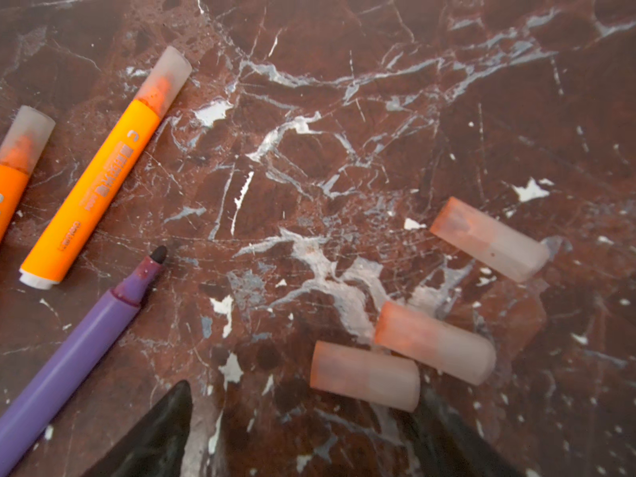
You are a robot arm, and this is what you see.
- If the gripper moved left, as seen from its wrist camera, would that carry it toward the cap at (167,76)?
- yes
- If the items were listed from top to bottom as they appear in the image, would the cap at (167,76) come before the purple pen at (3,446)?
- yes
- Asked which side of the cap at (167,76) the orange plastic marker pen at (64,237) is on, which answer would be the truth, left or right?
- left
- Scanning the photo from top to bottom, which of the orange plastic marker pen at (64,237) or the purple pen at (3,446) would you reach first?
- the orange plastic marker pen
